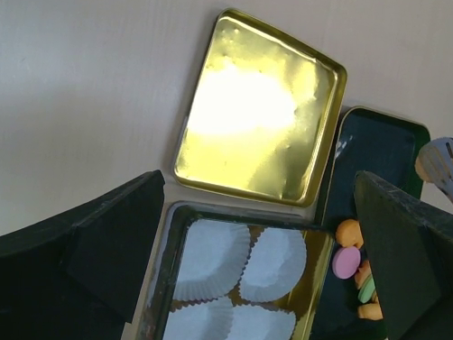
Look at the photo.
What horizontal direction in the frame should the pink cookie be shifted so that it lines up with the gripper?
left
Which side of the image would the paper cup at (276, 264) move toward on its way to the pink cookie, the left or the right?
right
